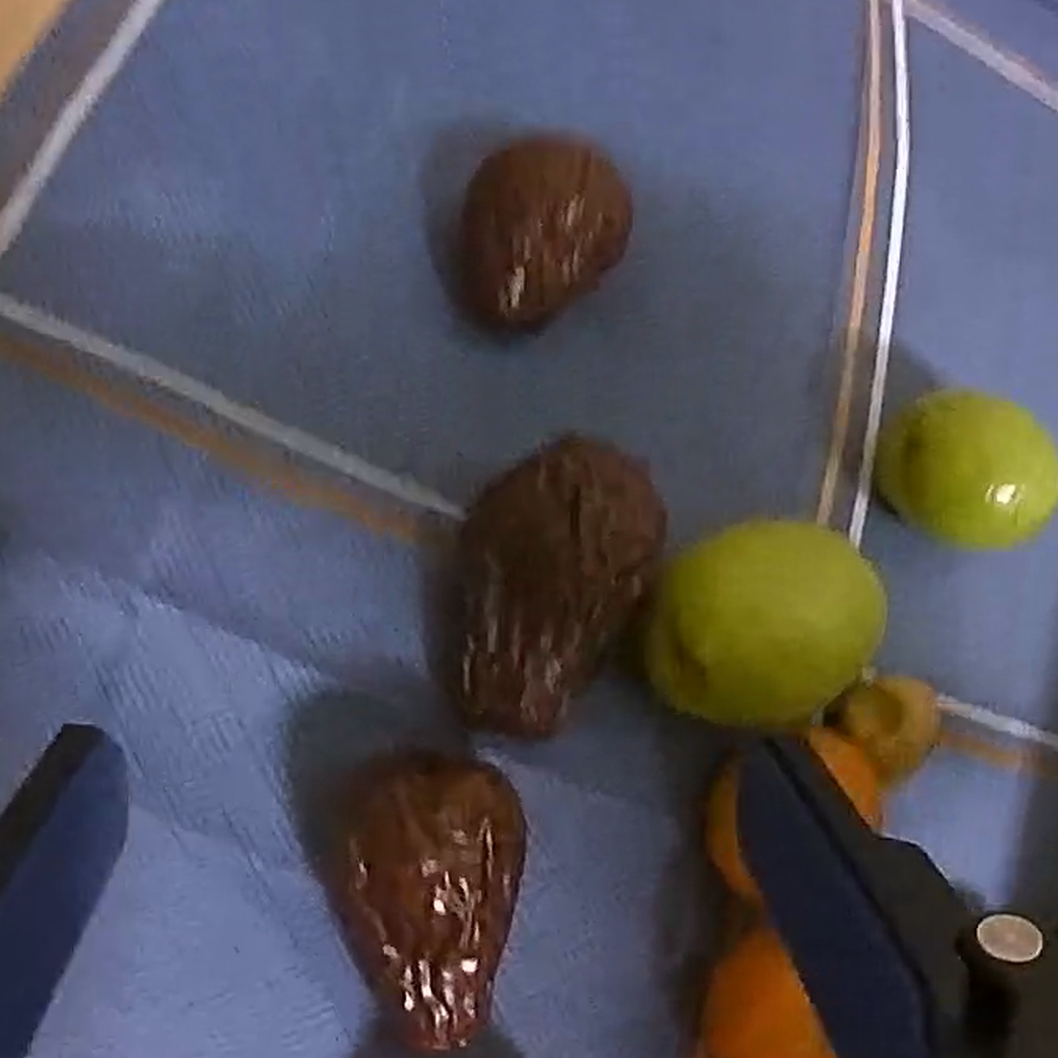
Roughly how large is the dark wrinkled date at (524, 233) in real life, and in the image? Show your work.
Physical size ≈ 3.5 cm
Opposite edges: (461, 233), (629, 233)
Size in the image = 629 − 461 = 168 px
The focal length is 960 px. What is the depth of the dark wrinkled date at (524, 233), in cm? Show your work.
Depth = focal length × physical size ÷ size in the image = 960 × 3.5 ÷ 168 = 20.0 cm
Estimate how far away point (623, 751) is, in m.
0.18
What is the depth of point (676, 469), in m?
0.20
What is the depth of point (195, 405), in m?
0.19
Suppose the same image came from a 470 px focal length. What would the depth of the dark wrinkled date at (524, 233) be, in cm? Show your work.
Depth = focal length × physical size ÷ size in the image = 470 × 3.5 ÷ 168 = 9.8 cm
